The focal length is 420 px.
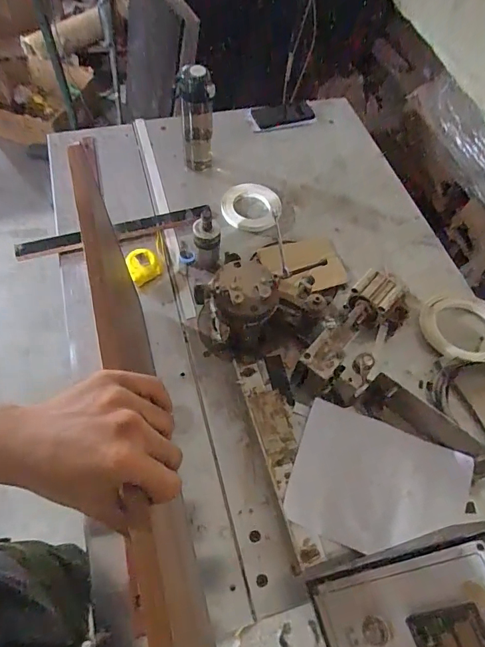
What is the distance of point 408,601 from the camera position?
1.468 ft

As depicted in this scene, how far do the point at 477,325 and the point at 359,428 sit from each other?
0.379 m

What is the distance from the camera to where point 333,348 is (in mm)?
719

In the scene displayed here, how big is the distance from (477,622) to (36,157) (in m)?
2.373

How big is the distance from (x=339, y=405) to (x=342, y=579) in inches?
12.15

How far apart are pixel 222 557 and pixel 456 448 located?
1.375 ft

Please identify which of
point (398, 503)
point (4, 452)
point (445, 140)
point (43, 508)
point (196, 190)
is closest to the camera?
point (4, 452)

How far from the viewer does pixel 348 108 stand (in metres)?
1.258

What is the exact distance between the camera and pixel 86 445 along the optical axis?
0.976ft

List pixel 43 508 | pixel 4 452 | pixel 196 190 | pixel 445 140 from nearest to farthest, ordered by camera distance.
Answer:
pixel 4 452 < pixel 196 190 < pixel 43 508 < pixel 445 140

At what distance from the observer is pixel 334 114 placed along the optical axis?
1.262 meters

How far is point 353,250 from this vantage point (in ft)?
3.261

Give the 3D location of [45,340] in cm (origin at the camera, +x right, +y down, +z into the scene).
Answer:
(-88.9, 7.6, 189.2)

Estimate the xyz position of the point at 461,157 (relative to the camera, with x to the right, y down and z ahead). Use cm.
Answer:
(87.5, -66.2, 167.6)

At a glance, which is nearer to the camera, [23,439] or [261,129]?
[23,439]

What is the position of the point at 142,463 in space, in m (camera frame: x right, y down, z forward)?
(-0.070, 0.099, 0.295)

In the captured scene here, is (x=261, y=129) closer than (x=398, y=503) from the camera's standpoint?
No

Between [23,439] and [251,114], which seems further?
[251,114]

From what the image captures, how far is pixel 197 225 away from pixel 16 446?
23.70 inches

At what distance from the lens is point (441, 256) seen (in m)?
0.990

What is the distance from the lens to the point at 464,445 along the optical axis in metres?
0.689

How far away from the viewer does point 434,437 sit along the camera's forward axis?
709mm

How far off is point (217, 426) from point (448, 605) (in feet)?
1.376
